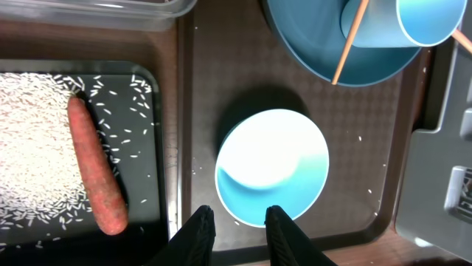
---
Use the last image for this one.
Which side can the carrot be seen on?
left
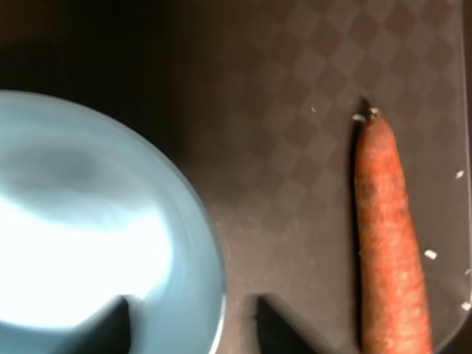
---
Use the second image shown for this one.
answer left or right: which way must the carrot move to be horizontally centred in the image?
left
